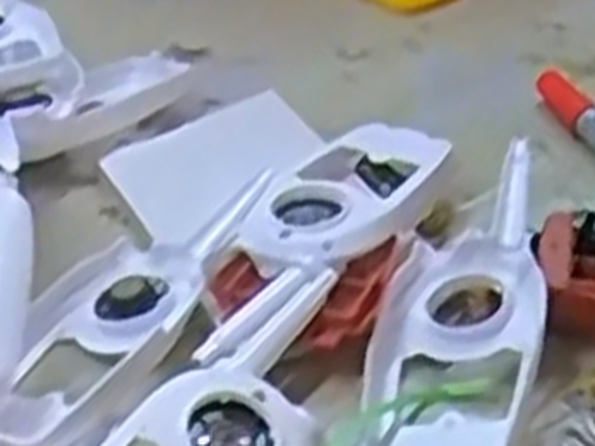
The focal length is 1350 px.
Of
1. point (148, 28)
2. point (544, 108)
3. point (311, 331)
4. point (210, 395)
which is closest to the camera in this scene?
point (210, 395)

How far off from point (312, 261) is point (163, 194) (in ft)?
0.298

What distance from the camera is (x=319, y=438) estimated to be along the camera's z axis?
450 millimetres

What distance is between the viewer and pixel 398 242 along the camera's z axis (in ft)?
1.705

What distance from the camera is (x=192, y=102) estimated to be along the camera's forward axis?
64.3 centimetres

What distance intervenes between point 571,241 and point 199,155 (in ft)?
0.575

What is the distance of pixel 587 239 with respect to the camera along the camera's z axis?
20.02 inches

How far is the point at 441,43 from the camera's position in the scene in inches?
27.50

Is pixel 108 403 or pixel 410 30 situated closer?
pixel 108 403

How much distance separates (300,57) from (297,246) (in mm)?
204

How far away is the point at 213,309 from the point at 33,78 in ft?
0.526

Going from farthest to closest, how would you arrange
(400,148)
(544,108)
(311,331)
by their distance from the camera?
(544,108), (400,148), (311,331)

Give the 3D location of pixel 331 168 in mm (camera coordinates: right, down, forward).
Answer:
(14, -23, 561)

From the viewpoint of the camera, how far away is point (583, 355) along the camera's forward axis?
49.2cm

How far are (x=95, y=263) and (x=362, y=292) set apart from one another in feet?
0.351

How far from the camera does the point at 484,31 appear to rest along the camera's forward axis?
71.2 centimetres

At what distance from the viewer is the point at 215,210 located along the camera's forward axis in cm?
54.1

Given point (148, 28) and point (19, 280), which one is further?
point (148, 28)

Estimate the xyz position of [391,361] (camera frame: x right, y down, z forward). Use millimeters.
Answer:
(34, 49, 486)

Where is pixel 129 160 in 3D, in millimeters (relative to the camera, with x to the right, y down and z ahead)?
(-73, -27, 585)

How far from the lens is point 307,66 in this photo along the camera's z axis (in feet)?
2.227

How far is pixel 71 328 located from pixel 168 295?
0.124 feet

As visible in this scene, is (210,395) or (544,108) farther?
(544,108)
